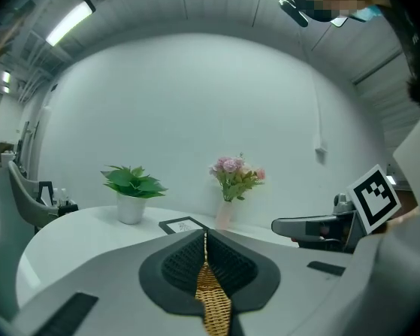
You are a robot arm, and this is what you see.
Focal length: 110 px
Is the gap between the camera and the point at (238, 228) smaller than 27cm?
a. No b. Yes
a
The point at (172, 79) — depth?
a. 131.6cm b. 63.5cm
b
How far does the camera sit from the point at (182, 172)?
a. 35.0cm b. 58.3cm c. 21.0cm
b
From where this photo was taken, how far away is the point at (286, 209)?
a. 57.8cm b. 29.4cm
a
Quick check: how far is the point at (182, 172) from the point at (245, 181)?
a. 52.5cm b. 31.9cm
b
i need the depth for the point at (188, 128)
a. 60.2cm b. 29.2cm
a
